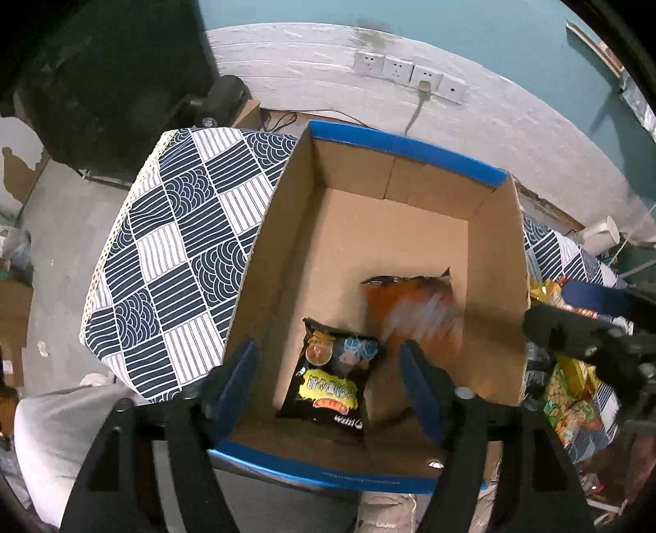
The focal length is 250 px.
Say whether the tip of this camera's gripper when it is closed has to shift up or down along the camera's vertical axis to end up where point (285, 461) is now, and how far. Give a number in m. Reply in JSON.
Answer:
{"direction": "down", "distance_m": 0.100}

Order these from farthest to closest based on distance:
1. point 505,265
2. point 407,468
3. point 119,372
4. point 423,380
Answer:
point 119,372, point 505,265, point 407,468, point 423,380

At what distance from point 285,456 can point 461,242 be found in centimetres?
31.5

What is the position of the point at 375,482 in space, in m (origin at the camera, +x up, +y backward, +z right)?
(-0.147, -0.133, 0.035)

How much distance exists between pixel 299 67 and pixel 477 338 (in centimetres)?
86.3

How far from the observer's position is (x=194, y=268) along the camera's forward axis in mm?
297

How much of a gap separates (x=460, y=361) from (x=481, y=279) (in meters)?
0.097

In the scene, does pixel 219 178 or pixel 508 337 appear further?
pixel 219 178

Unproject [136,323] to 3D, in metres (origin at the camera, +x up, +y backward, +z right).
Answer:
(-0.064, -0.266, -0.258)

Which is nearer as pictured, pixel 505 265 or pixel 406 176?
pixel 505 265

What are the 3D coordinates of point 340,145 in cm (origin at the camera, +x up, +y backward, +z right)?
(14.1, -24.5, 1.5)

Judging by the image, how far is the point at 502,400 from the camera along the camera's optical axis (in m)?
0.158

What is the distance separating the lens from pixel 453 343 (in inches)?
10.41

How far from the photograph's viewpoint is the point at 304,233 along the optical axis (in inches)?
11.77

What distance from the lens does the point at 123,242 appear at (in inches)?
11.30

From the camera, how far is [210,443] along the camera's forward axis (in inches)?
2.39

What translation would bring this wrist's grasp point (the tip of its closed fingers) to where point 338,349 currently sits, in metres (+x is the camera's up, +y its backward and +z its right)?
(-0.034, -0.103, 0.012)

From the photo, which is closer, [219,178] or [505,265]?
[505,265]

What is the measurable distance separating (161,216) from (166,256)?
6.9cm

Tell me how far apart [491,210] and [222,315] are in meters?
0.345

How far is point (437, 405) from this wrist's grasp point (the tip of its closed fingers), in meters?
0.072

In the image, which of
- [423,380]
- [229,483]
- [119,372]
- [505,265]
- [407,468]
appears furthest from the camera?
[229,483]

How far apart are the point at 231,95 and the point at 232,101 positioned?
0.022 meters

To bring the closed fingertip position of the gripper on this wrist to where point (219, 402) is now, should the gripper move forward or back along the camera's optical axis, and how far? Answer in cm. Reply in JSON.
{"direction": "back", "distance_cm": 6.2}

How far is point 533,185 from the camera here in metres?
0.698

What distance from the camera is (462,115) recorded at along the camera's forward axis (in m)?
0.594

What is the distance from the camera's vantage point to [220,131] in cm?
33.8
